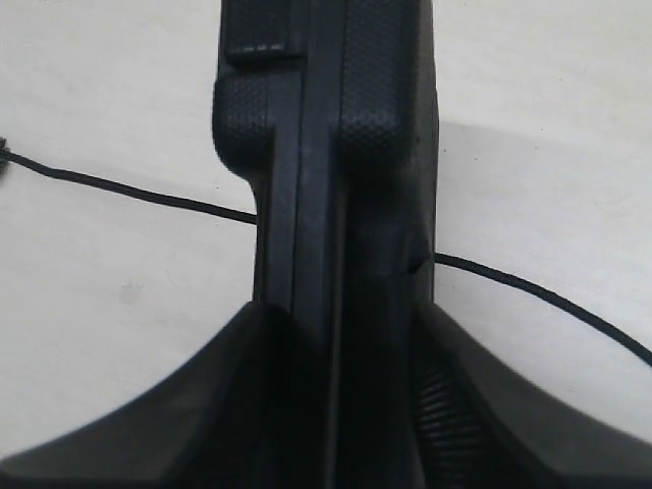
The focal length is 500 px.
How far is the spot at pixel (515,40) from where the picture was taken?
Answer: That's 301 millimeters.
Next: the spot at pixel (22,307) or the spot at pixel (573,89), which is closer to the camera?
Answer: That would be the spot at pixel (573,89).
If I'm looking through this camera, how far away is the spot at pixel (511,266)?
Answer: Depth: 290 millimeters.
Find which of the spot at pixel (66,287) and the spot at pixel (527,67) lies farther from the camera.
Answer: Probably the spot at pixel (66,287).
